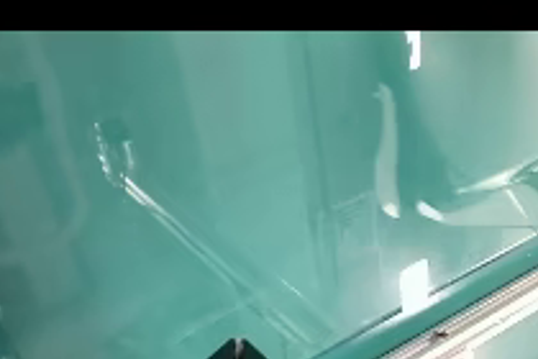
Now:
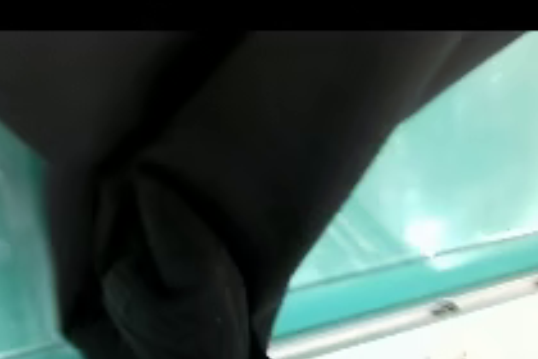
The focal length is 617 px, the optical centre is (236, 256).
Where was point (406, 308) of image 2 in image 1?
out of view
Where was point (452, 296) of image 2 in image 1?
out of view
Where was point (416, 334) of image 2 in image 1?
out of view
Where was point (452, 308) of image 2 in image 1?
out of view
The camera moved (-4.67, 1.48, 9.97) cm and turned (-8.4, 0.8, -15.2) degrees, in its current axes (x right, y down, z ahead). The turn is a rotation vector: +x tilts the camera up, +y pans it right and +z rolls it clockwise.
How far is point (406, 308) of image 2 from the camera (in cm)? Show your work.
Match in image 1: out of view, so can't triangulate
Depth by eye ≈ 31.4 cm
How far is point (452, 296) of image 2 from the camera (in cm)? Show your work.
Match in image 1: out of view, so can't triangulate
Depth by eye ≈ 31.9 cm
